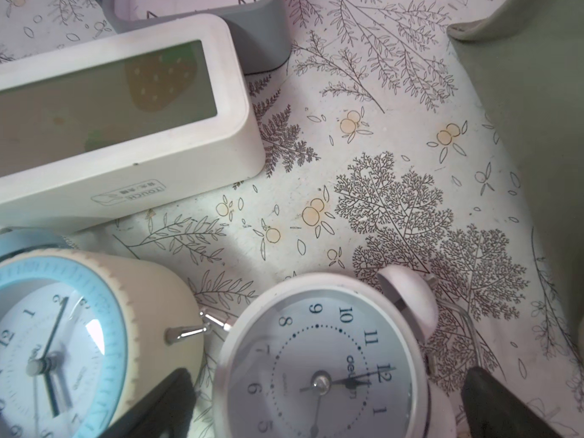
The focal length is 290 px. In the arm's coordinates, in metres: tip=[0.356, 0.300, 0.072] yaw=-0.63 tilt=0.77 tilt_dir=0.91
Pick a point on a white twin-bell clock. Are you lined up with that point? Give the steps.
White twin-bell clock: pixel (319, 385)
Where the gripper would land, going straight down: (329, 382)
Gap right in the image ≈ -0.003 m
Gap up in the image ≈ -0.001 m
Image right, in the arm's axes = (cos(yaw), sin(yaw)) = (cos(-0.63), sin(-0.63)) = (0.808, -0.589)
Image up, in the arm's axes = (-sin(yaw), cos(yaw)) = (0.589, 0.808)
Move = gap right × image right + gap up × image up = -0.003 × (0.808, -0.589) + (-0.001) × (0.589, 0.808) = (-0.003, 0.001) m
New position = tip + move = (0.356, 0.300) + (-0.003, 0.001) = (0.353, 0.301) m
Length of the move = √((-0.003)² + 0.001²) = 0.003 m
Lined up (within 0.02 m)? 0.003 < 0.02, so yes
